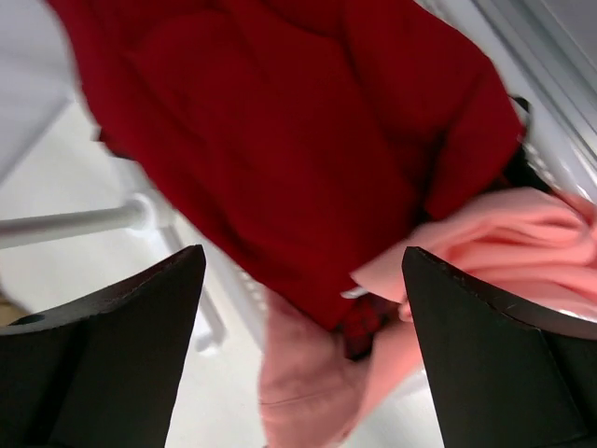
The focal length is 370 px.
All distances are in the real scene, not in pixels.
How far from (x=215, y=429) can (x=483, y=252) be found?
0.403m

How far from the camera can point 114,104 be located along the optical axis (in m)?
0.287

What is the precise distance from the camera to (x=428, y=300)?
0.427ft

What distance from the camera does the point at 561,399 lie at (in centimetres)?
6.5

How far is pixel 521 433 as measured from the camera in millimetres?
76

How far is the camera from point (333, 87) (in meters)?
0.277

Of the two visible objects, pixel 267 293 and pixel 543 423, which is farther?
pixel 267 293

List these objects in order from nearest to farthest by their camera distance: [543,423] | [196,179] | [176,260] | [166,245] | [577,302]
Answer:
[543,423] < [176,260] < [577,302] < [196,179] < [166,245]

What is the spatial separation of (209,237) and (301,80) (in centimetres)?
14.6

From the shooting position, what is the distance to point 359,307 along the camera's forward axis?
291mm

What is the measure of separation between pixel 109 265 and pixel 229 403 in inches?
9.89

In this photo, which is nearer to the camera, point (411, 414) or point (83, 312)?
point (83, 312)

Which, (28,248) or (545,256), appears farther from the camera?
(28,248)

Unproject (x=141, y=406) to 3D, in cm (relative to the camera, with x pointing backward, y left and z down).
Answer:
(-9.8, 4.3, 5.1)

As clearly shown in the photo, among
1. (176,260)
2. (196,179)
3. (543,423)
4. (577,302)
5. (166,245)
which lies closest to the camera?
(543,423)

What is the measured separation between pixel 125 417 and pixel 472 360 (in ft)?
0.300

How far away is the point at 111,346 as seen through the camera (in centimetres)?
8.3

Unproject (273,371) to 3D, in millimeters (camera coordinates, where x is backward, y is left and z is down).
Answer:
(-304, 23, 127)

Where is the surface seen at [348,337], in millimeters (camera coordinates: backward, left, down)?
(-299, -39, 96)

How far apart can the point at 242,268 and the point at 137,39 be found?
19.7 cm

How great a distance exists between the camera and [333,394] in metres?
0.291

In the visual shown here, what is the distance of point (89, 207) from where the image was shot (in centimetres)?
52.0

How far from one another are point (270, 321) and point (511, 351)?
10.37 inches
